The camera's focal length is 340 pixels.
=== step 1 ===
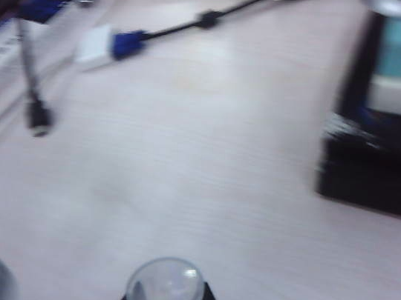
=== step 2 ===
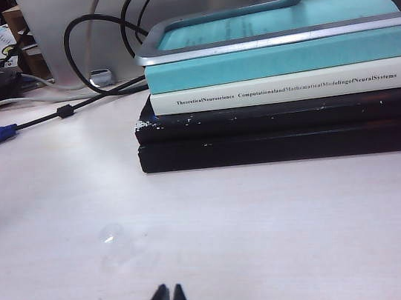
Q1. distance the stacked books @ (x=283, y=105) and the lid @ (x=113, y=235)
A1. ~19.7 cm

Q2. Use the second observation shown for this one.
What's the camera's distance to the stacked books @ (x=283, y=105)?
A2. ~32.3 cm

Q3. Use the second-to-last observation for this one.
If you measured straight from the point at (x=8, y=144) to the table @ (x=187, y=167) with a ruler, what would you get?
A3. ~20.6 cm

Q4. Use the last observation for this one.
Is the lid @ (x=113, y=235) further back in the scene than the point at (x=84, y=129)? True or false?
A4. False

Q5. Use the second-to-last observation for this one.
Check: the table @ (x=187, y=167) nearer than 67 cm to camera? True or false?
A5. True

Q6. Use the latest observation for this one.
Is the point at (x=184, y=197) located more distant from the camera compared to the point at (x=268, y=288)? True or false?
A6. True

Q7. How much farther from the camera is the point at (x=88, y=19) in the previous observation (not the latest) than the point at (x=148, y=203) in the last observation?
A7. 14.3 cm

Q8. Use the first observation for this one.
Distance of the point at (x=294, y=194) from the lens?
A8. ~22.8 cm

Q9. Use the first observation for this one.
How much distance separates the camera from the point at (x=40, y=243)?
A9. ~26.4 cm

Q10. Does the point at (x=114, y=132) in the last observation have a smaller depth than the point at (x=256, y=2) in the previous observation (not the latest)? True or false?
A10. False

